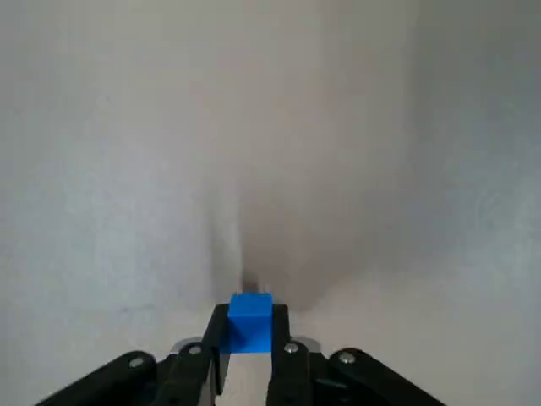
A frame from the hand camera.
What distance separates the blue cube seen at (250, 319) from the camera? Write numbers in words.
Fourteen centimetres
How far into the scene is the spot at (466, 107), counting from the camera? Write numbers in words.
Sixteen centimetres
distance the spot at (185, 166) and the blue cube seen at (250, 319)
Write numbers in words.
Eight centimetres
Is the spot at (418, 129) at less than 40 centimetres from the camera? (yes/no)
Yes
Tell me: the spot at (474, 148) or the spot at (376, 391), which is nearer the camera?
The spot at (376, 391)
